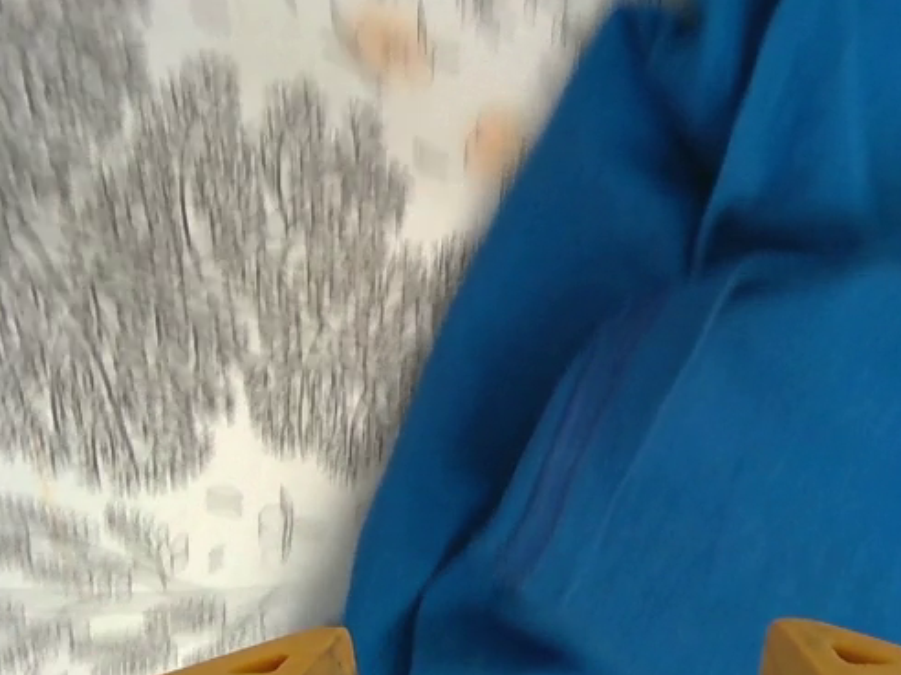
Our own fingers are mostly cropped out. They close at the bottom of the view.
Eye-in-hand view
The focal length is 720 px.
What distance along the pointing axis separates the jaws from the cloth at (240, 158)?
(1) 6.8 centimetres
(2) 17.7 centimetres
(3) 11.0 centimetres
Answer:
(1)
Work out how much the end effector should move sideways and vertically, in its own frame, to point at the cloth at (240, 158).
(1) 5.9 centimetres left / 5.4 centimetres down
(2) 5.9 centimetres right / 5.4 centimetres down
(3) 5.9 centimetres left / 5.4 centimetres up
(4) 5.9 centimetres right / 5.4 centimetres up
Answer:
(3)
